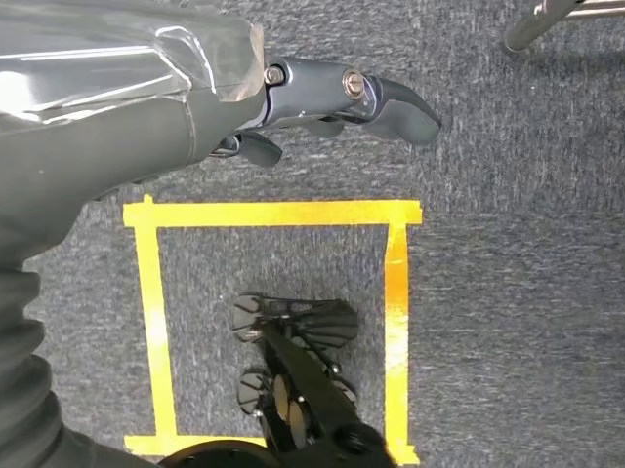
Operator: Can you tell how far point (520,181) is from the camera? Use inches.
Robot: approx. 20.0 inches
Operator: Can you tell how far point (390,308) is from the camera? Use inches.
Robot: approx. 22.1 inches
Operator: Can you tell how far point (617,254) is from the camera? Use inches.
Robot: approx. 20.2 inches
Operator: Can you tell how far point (556,331) is from the camera? Use inches.
Robot: approx. 21.4 inches
